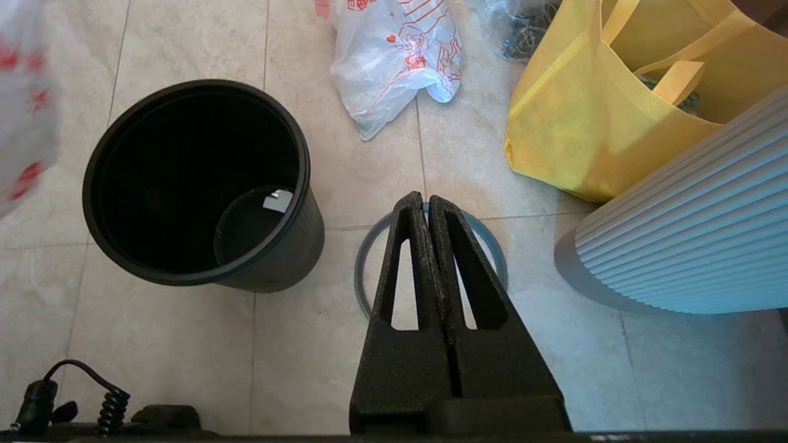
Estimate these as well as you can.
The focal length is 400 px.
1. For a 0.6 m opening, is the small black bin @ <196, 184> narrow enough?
Yes
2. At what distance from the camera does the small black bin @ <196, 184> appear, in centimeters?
Approximately 66.1 cm
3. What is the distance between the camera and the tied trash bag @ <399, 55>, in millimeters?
Approximately 709 mm
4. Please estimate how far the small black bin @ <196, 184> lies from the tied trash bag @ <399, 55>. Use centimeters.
Approximately 41.5 cm
